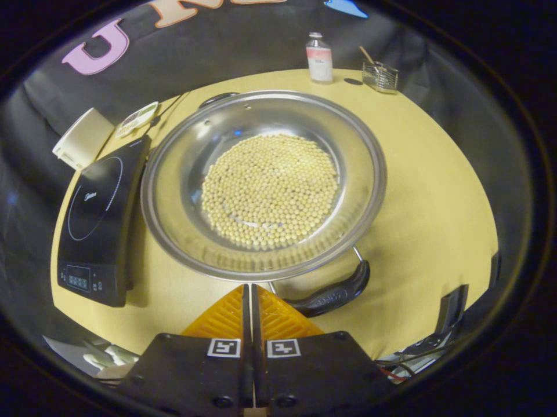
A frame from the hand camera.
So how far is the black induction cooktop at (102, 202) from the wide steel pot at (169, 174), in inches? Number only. 6
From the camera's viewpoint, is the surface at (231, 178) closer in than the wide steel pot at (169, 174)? no
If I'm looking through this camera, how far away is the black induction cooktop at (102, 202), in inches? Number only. 8
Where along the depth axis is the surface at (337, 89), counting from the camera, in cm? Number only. 37
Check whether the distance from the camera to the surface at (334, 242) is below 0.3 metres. yes
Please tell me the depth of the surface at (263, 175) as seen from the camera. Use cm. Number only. 26
